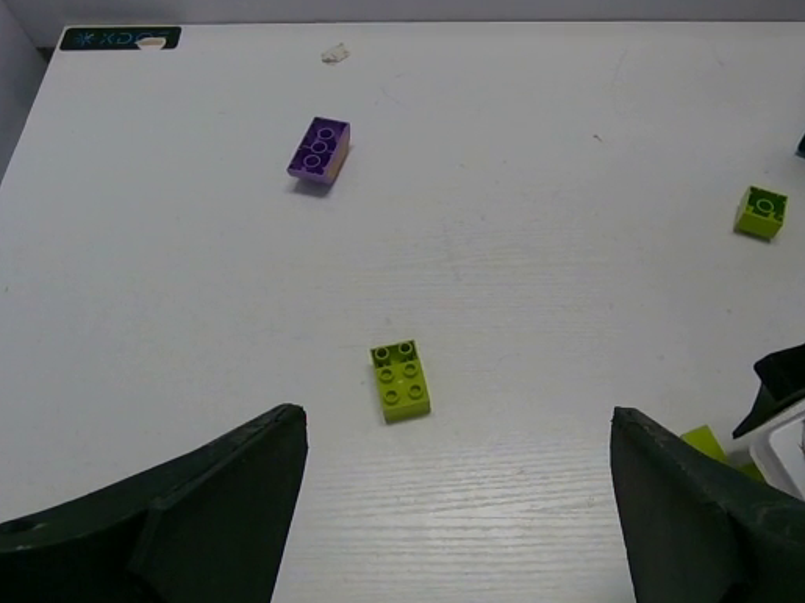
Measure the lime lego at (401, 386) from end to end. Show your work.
Actual size ~ 5.1 cm
Endpoints: (392, 345), (409, 418)
Apparent size = sqrt((409 - 392)**2 + (418 - 345)**2) = 75 px
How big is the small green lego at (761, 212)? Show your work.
Actual size ~ 3.9 cm
Endpoints: (755, 236), (767, 191)
Apparent size = sqrt((767 - 755)**2 + (236 - 191)**2) = 47 px
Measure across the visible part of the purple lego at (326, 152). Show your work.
Actual size ~ 3.9 cm
Endpoints: (301, 142), (345, 160)
Apparent size = sqrt((345 - 301)**2 + (160 - 142)**2) = 48 px
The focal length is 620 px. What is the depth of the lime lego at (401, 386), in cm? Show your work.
Distance from the camera = focal length * actual size / apparent size = 620 * 5.1 / 75 = 42.2 cm
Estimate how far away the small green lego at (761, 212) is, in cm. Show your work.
Distance from the camera = focal length * actual size / apparent size = 620 * 3.9 / 47 = 51.4 cm
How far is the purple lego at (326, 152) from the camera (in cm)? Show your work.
Distance from the camera = focal length * actual size / apparent size = 620 * 3.9 / 48 = 50.4 cm
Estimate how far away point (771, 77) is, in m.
0.596
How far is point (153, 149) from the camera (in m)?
0.528
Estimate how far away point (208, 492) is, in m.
0.097
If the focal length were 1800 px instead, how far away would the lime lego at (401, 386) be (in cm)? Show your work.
Distance from the camera = focal length * actual size / apparent size = 1800 * 5.1 / 75 = 122.4 cm
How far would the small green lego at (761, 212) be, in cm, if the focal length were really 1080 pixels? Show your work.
Distance from the camera = focal length * actual size / apparent size = 1080 * 3.9 / 47 = 89.6 cm
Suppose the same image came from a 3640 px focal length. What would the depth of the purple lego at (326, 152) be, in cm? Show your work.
Distance from the camera = focal length * actual size / apparent size = 3640 * 3.9 / 48 = 295.8 cm
